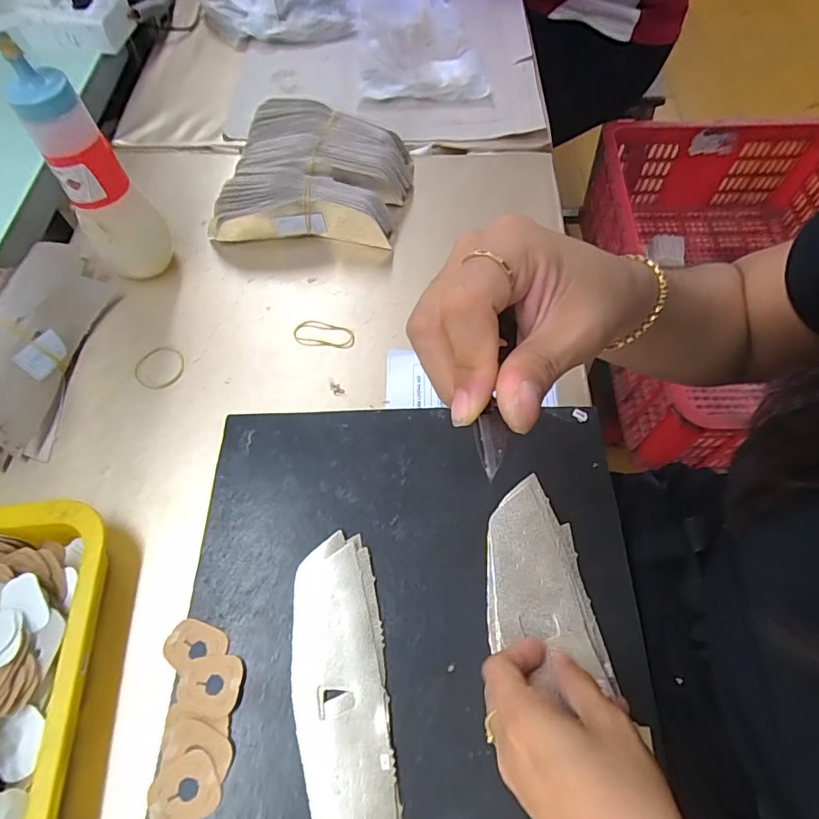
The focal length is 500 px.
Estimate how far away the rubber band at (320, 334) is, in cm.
47.4
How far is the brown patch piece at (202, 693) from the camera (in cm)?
31.6
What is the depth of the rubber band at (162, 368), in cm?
45.9
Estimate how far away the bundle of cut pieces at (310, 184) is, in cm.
53.2
